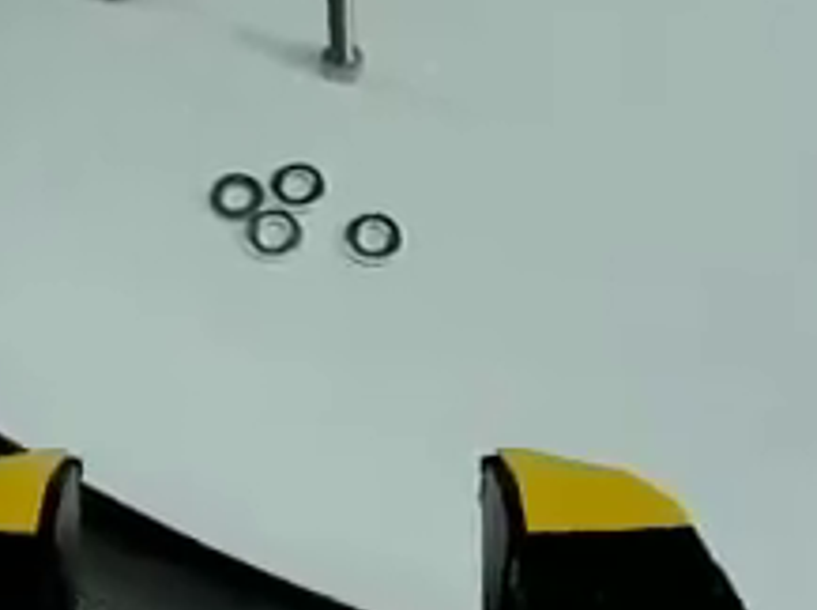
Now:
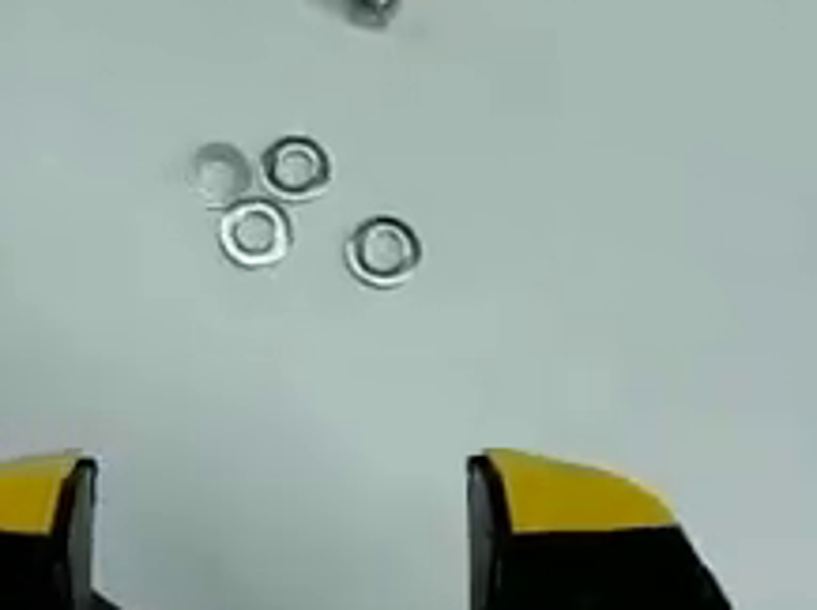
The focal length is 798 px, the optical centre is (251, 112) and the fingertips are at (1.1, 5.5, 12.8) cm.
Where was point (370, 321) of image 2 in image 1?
[370, 291]
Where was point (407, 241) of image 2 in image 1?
[390, 229]
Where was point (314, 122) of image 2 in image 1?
[308, 153]
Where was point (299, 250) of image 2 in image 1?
[306, 245]
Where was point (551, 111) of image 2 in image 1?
[493, 128]
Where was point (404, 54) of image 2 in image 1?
[378, 100]
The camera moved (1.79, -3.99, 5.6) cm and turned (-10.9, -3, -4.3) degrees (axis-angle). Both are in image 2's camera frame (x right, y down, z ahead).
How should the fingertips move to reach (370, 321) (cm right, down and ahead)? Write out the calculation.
Match in image 1: (370, 291)
Lens distortion: small
Without the rotation = (370, 291) rotated by (10.9, 3, 4.3) degrees = (402, 147)
Parallax in y = 147 - 321 = -174 px
Pixels from centre = 147 - 112 = 35 px
Depth = (focal length · move down - pixels from centre · move ahead) / parallax = (798 · (-3.99) - 35 · 5.6) / (-174) = (-3184.02 - 196) / (-174) = -3380.02 / (-174) = 19.4 cm
Right of the camera ≈ 3.0 cm
Down from the camera ≈ 5.3 cm
Offset = (right, down, depth) - fingertips = (3.0, 5.3, 19.4) - (1.1, 5.5, 12.8) = (1.9, -0.2, 6.6) cm
If I closed now, would that point be between the fingertips? no
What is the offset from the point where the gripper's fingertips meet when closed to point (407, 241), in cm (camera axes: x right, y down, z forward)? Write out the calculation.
Match in image 1: (390, 229)
Lens distortion: small
Without the rotation = (390, 229) rotated by (10.9, 3, 4.3) degrees = (428, 88)
Parallax in y = 88 - 241 = -153 px
Pixels from centre = 88 - 112 = -24 px
Depth = (focal length · move down - pixels from centre · move ahead) / parallax = (798 · (-3.99) - (-24) · 5.6) / (-153) = (-3184.02 - (-134.4)) / (-153) = -3049.62 / (-153) = 19.9 cm
Right of the camera = (x - centre x) · depth / focal length = (407 - 251) · 19.9 / 798 = 3.9 cm
Down from the camera = (y - centre y) · depth / focal length = (241 - 112) · 19.9 / 798 = 3.2 cm
Offset = (right, down, depth) - fingertips = (3.9, 3.2, 19.9) - (1.1, 5.5, 12.8) = (2.8, -2.3, 7.1) cm
If I closed now, would that point be between the fingertips? no
